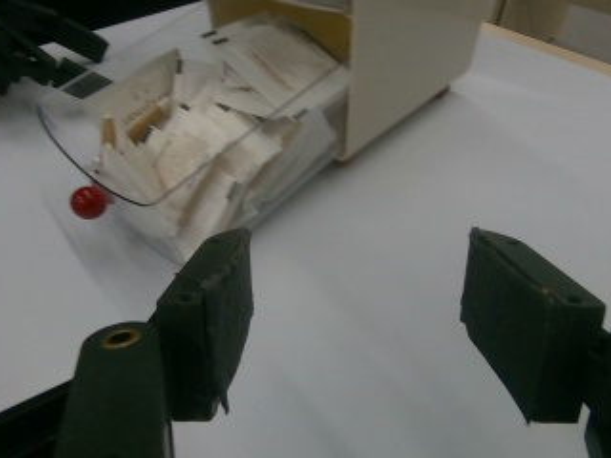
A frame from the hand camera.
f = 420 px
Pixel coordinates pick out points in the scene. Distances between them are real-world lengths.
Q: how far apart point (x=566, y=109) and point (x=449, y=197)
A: Roughly 155 mm.
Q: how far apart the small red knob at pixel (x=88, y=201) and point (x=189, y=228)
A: Roughly 53 mm.
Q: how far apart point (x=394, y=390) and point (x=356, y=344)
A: Roughly 26 mm.
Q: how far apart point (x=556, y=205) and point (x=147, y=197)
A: Roughly 240 mm.
